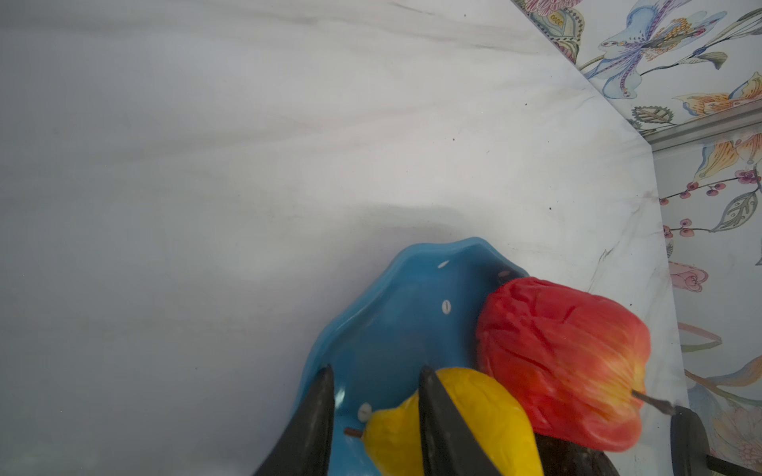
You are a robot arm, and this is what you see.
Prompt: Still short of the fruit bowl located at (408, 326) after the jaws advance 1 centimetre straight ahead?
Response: Yes.

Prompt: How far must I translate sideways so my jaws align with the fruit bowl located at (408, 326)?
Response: Right: 0.6 inches.

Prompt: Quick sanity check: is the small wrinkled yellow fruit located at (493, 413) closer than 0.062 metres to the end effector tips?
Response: Yes.

